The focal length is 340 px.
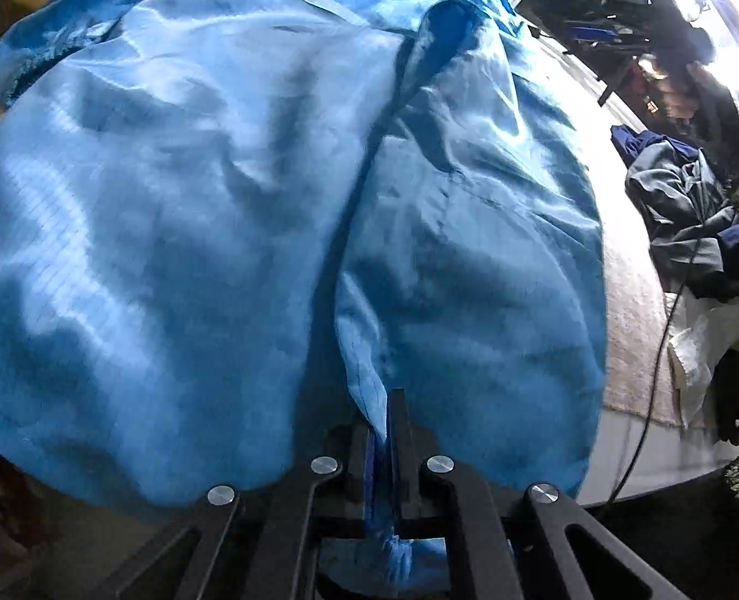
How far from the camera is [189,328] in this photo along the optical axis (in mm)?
105

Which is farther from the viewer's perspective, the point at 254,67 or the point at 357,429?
the point at 254,67

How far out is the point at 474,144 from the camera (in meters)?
0.156

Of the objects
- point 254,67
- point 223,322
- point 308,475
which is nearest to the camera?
point 308,475

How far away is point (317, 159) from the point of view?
0.140m

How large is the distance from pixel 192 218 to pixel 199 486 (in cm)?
9.9

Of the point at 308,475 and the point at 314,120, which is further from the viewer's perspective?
the point at 314,120

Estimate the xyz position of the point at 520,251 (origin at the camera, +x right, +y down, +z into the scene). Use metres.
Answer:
(0.066, -0.022, 0.135)

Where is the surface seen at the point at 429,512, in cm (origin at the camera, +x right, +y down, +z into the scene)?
(1.3, 4.8, 6.3)

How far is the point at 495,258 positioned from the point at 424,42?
0.643 feet

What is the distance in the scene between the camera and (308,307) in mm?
116

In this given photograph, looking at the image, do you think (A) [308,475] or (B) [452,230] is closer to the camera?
(A) [308,475]

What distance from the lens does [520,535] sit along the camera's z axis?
5.7cm

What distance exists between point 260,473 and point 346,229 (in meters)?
0.097

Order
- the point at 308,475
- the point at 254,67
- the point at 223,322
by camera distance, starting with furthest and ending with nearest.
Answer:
the point at 254,67 > the point at 223,322 > the point at 308,475

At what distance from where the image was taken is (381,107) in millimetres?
169

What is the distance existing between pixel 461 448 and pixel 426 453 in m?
0.035

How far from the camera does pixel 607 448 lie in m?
0.165

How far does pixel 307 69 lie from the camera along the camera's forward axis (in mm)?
164

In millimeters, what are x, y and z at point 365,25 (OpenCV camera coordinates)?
(-7, -231, 211)

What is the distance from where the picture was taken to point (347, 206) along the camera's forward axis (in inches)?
5.36

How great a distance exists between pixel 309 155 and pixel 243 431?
0.117 meters

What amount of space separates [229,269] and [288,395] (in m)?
0.050
